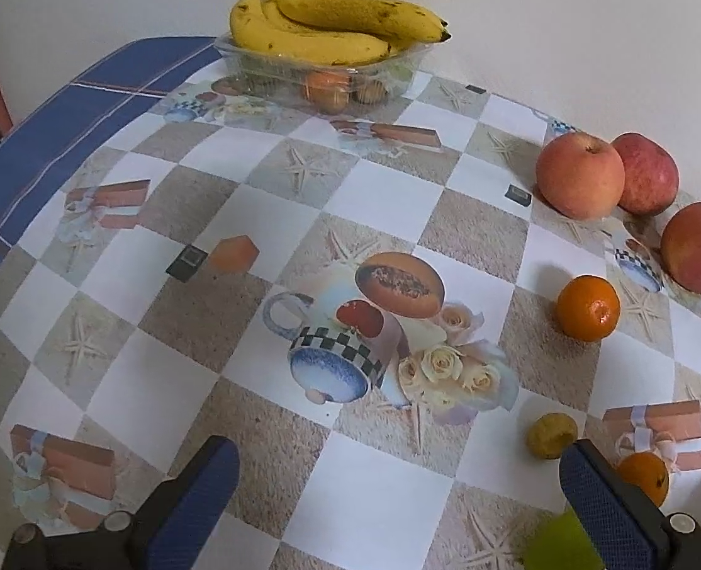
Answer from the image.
Measured from the camera, point (x=462, y=466) is 17.4 centimetres away.
The camera is separated from point (x=209, y=424) by 18.2 centimetres.
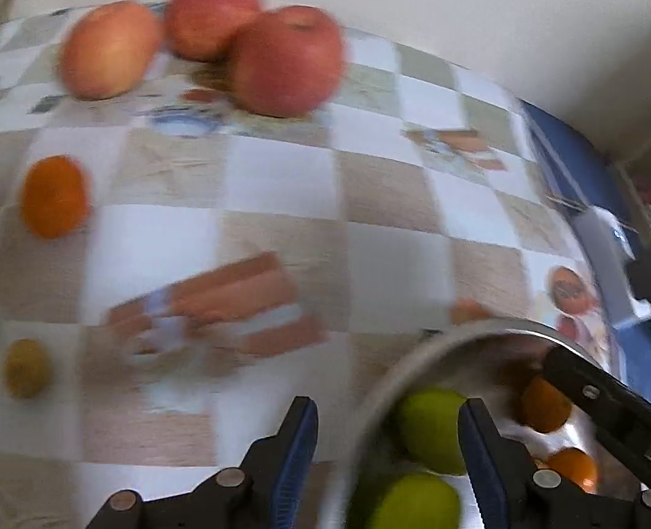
Measured from the camera, point (x=580, y=442) is 19.2 centimetres away.
The camera is separated from point (x=505, y=72) by 38.0 centimetres.
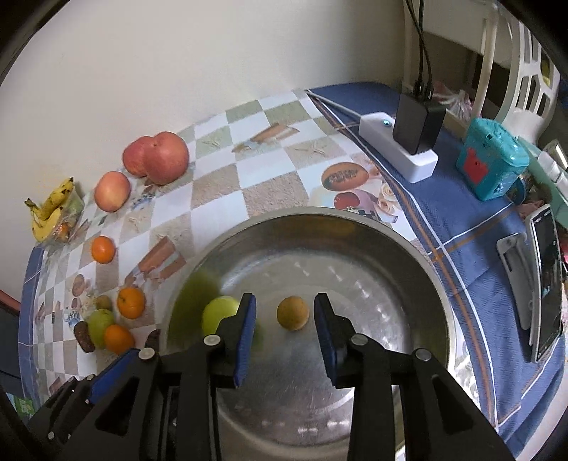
Measured from the camera, point (x=339, y=402) is 13.7 centimetres away.
The camera is separated from point (x=370, y=136) by 25.1 centimetres.
